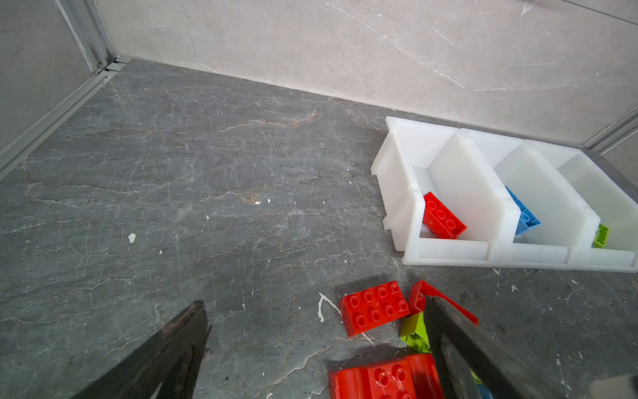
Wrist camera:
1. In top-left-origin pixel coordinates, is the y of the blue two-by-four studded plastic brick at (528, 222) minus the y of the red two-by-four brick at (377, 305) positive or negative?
negative
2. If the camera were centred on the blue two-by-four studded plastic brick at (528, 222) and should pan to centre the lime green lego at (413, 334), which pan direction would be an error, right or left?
right
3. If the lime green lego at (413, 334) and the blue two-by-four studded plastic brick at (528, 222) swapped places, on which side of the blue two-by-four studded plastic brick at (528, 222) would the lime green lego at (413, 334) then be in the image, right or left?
right
